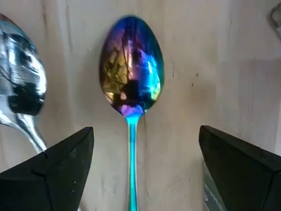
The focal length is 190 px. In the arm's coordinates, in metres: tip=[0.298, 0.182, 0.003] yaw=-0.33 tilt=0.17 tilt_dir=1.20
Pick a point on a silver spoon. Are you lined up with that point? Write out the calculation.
Silver spoon: at (3, 76)
Where the gripper would land: (149, 130)
Gap right in the picture ≈ -0.079 m
Gap up in the picture ≈ 0.034 m
Picture right, in the arm's axes = (cos(yaw), sin(yaw)) = (cos(-0.33), sin(-0.33)) = (0.946, -0.324)
Picture up, in the arm's axes = (-sin(yaw), cos(yaw)) = (0.324, 0.946)
Move = gap right × picture right + gap up × picture up = -0.079 × (0.946, -0.324) + 0.034 × (0.324, 0.946) = (-0.064, 0.058) m
Goal = tip + move = (0.298, 0.182) + (-0.064, 0.058) = (0.234, 0.240) m
Distance to move = √((-0.064)² + 0.058²) = 0.086 m
Lined up (within 0.02 m)? 0.086 ≥ 0.02, so no
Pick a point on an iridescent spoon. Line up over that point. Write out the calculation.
Iridescent spoon: at (130, 67)
Where the gripper would land: (149, 130)
Gap right in the picture ≈ -0.012 m
Gap up in the picture ≈ 0.039 m
Picture right, in the arm's axes = (cos(yaw), sin(yaw)) = (cos(-0.33), sin(-0.33)) = (0.946, -0.324)
Picture up, in the arm's axes = (-sin(yaw), cos(yaw)) = (0.324, 0.946)
Move = gap right × picture right + gap up × picture up = -0.012 × (0.946, -0.324) + 0.039 × (0.324, 0.946) = (0.001, 0.041) m
Goal = tip + move = (0.298, 0.182) + (0.001, 0.041) = (0.299, 0.223) m
Distance to move = √(0.001² + 0.041²) = 0.041 m
Lined up before the move (within 0.02 m)? 0.041 ≥ 0.02, so no
